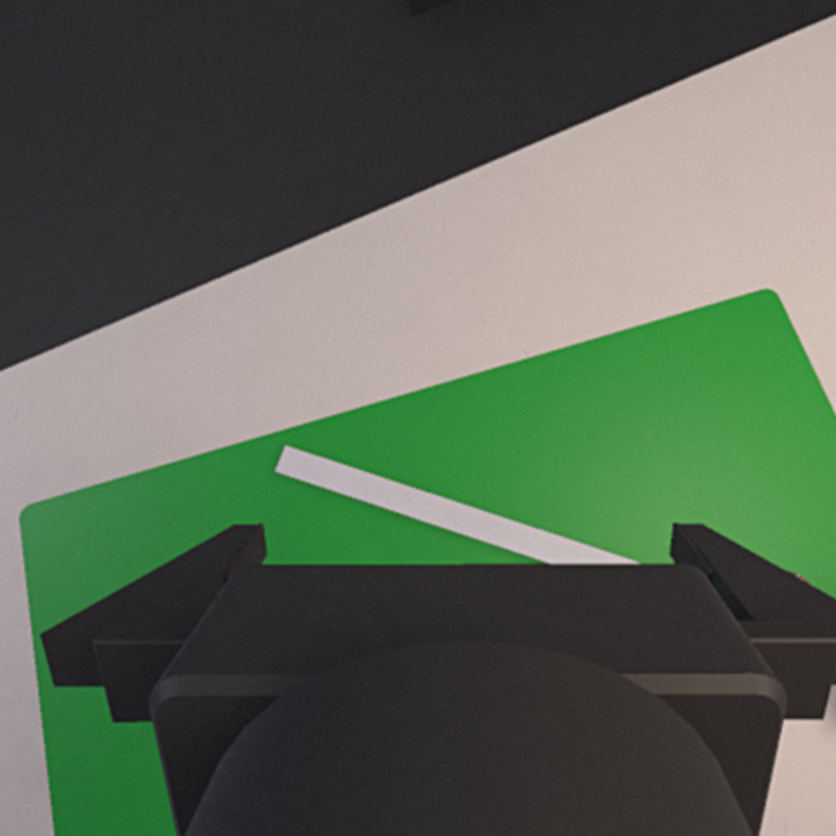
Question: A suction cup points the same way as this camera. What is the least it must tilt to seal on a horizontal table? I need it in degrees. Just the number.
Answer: 15

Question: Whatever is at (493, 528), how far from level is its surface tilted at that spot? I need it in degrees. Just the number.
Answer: 0

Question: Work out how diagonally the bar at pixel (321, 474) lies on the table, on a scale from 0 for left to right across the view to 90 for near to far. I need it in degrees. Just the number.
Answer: 19

